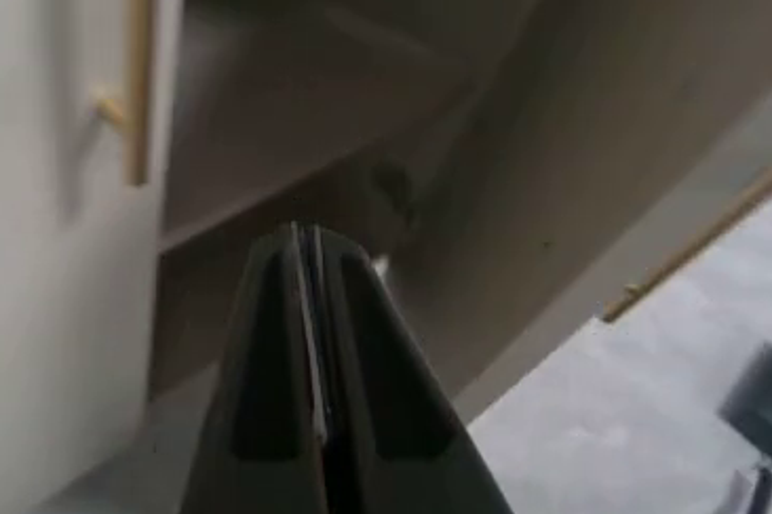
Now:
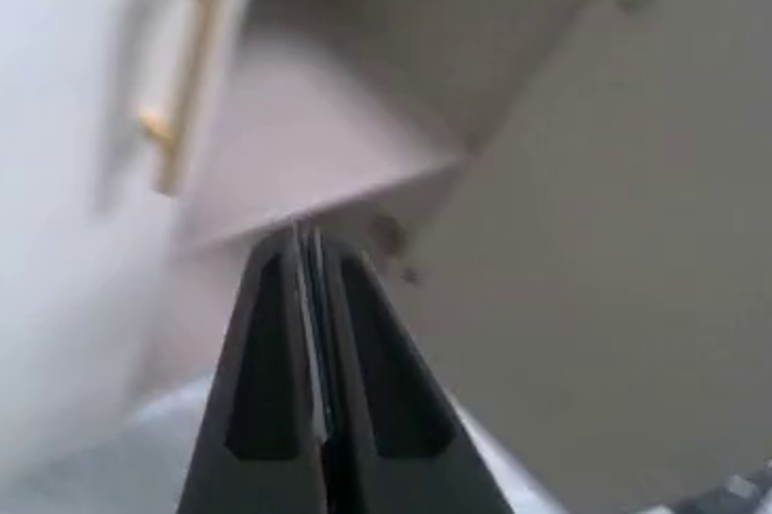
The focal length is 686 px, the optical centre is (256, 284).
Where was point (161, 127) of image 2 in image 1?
[119, 106]
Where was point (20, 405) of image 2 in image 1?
[27, 431]
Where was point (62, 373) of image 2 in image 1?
[66, 391]
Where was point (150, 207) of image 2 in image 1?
[124, 198]
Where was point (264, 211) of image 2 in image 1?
[259, 181]
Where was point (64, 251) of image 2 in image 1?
[36, 265]
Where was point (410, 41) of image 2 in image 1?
out of view
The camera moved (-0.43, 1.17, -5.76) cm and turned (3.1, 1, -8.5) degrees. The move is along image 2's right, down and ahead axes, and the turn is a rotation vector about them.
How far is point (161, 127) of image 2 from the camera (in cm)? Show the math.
Match in image 1: (119, 106)
Lens distortion: small
Without the rotation = (119, 106) rotated by (-3.1, -1, 8.5) degrees = (133, 126)
Disparity in x = 133 - 161 = -28 px
Pixels from centre = 133 - 256 = -123 px
Depth = (focal length · move right - pixels from centre · move ahead) / disparity = (686 · (-0.43) - (-123) · (-5.76)) / (-28) = (-294.98 - 708.48) / (-28) = -1003.46 / (-28) = 35.8 cm
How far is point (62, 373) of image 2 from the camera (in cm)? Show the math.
Match in image 1: (66, 391)
Lens distortion: small
Without the rotation = (66, 391) rotated by (-3.1, -1, 8.5) degrees = (35, 399)
Disparity in x = 35 - 62 = -27 px
Pixels from centre = 35 - 256 = -221 px
Depth = (focal length · move right - pixels from centre · move ahead) / disparity = (686 · (-0.43) - (-221) · (-5.76)) / (-27) = (-294.98 - 1272.96) / (-27) = -1567.94 / (-27) = 58.1 cm
